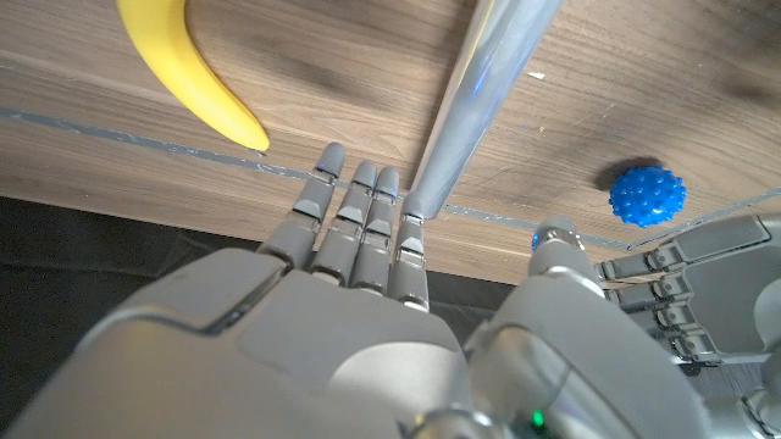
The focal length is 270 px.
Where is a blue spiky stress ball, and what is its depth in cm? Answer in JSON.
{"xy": [646, 194], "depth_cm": 27.0}
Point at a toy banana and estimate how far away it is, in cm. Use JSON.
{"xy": [195, 73], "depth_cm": 20.8}
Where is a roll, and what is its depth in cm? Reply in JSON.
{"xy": [481, 90], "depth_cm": 19.0}
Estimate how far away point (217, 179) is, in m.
0.363
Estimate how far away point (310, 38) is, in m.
0.202
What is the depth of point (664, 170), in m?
0.269
